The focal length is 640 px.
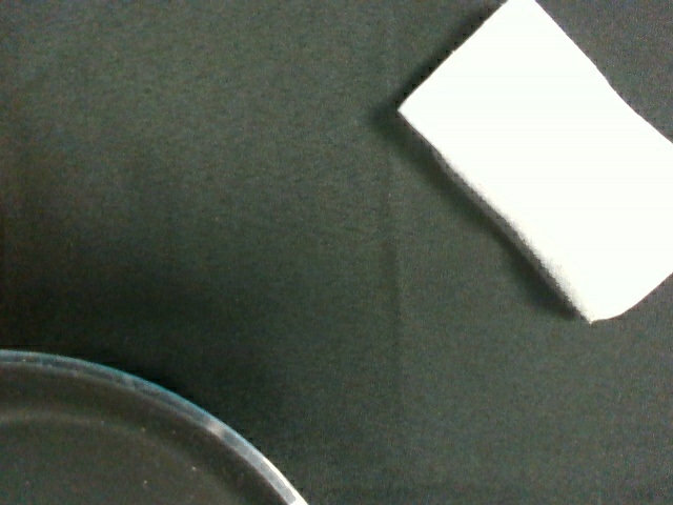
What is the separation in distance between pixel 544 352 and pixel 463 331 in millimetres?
29

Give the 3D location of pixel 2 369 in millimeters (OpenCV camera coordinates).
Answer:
(-102, 35, 197)

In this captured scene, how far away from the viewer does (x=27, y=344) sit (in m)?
0.230

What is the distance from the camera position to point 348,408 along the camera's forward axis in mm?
228

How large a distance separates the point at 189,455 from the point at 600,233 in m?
0.157

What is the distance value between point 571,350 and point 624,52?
0.348 ft

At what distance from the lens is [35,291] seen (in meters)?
0.230

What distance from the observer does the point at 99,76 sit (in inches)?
9.03

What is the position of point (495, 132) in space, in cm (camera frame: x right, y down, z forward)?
(5.1, -3.9, 20.7)

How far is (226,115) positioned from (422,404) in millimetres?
124

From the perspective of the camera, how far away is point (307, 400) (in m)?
0.228

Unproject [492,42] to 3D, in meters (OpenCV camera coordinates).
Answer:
(0.050, -0.068, 0.208)

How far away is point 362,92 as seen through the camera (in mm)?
227

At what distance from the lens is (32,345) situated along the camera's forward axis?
230mm

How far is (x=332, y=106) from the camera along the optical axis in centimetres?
22.8

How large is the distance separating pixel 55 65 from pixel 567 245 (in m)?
0.188

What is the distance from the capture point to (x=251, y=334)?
22.9 centimetres

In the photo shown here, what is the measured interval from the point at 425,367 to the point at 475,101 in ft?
0.305
